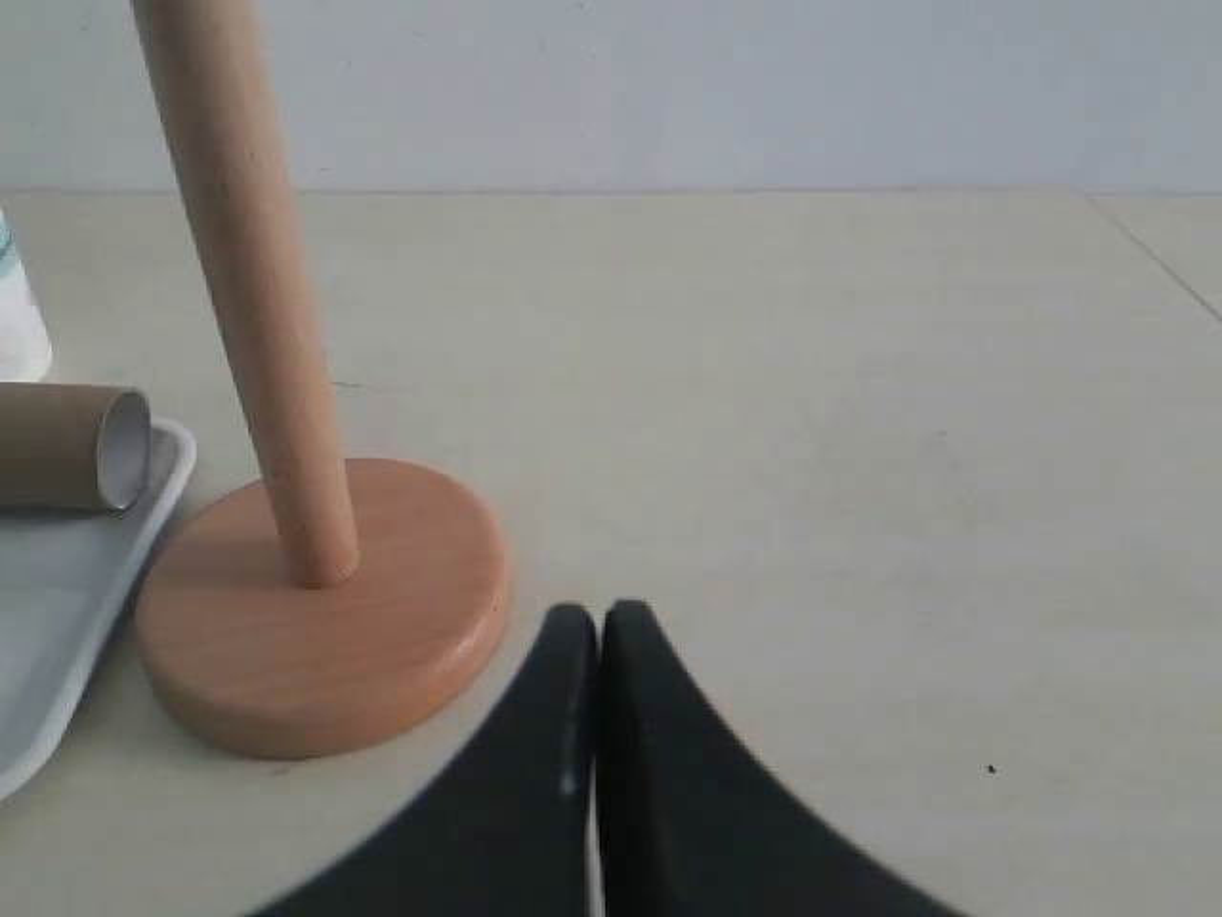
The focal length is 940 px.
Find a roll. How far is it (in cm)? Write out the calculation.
Pixel: (73, 440)
Opposite edges: (73, 508), (76, 384)
Size in the image = sqrt((76 - 73)**2 + (508 - 384)**2) = 124 px
True size ~ 4.8 cm
Depth = focal length * true size / size in the image = 940 * 4.8 / 124 = 36.4 cm
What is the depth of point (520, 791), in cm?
7.5
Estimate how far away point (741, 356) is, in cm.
49.1
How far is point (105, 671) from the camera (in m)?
0.325
